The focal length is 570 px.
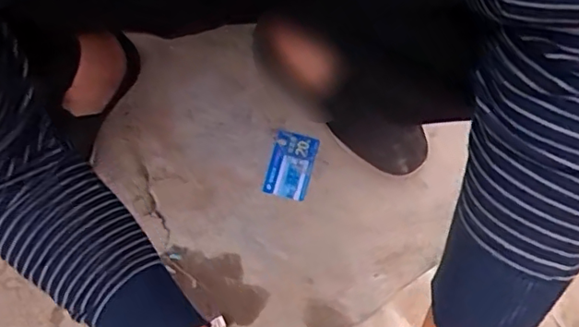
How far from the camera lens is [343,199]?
27.99 inches

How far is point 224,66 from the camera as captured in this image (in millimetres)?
776

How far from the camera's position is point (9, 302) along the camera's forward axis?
2.184 ft

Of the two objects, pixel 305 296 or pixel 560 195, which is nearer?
pixel 560 195

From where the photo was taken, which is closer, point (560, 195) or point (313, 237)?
point (560, 195)

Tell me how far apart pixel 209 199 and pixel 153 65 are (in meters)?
0.210

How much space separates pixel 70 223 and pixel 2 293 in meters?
0.320

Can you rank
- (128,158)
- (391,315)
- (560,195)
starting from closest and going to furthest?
(560,195), (391,315), (128,158)

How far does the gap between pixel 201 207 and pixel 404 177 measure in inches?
9.96

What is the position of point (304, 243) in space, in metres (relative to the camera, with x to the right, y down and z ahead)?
(0.018, 0.096, 0.692)

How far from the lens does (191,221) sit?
707 mm

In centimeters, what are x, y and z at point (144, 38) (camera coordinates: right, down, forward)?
(-19.8, -17.0, 78.2)

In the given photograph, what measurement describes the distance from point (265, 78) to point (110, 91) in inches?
7.85

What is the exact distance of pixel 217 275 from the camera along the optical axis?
0.686 meters

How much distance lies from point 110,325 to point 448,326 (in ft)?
0.768

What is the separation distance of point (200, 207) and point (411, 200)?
0.259m

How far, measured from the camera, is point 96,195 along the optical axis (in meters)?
0.451

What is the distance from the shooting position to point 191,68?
2.551 ft

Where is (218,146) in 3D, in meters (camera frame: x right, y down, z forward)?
(-0.092, -0.022, 0.738)

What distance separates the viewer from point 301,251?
2.257 feet

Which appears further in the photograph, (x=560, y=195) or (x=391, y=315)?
(x=391, y=315)

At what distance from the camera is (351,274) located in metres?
0.678

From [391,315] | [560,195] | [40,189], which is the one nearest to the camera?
[560,195]
